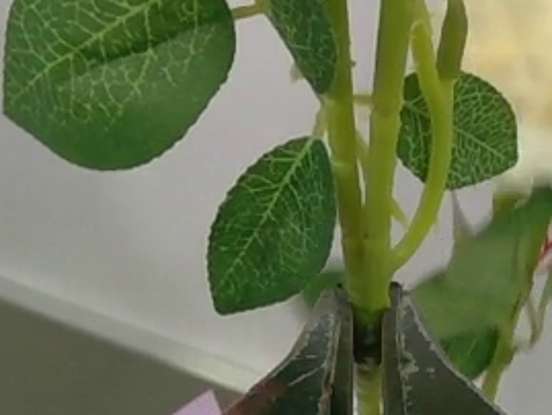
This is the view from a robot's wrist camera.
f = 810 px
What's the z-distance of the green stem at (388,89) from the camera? 11.8 cm
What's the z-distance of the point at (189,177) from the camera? 63.0 cm
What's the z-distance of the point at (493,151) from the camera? 14.7 cm
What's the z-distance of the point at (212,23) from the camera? 11.8 cm
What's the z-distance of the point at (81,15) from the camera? 11.3 cm
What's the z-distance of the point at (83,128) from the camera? 11.5 cm
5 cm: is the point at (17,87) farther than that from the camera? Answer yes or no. yes
